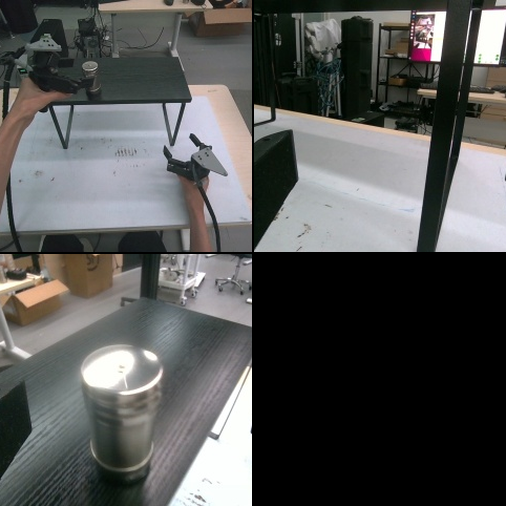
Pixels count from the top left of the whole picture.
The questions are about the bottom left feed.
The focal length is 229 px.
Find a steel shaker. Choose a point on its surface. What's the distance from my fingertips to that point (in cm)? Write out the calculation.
Where the fingertips would meet: pixel (137, 395), depth: about 11.4 cm
Steel shaker: pixel (121, 411), depth: about 10.3 cm
Forward = object depth - fingertip depth = 10.3 - 11.4 = -1.1 cm
Right of the fingertips: about -0.8 cm
Down from the fingertips: about 0.7 cm
Straight-line distance = sqrt(forward^2 + right^2 + down^2) = sqrt((-1.1)^2 + (-0.8)^2 + 0.7^2) = 1.5 cm
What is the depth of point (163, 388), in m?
0.215
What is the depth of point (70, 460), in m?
0.159
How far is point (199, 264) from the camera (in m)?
3.737
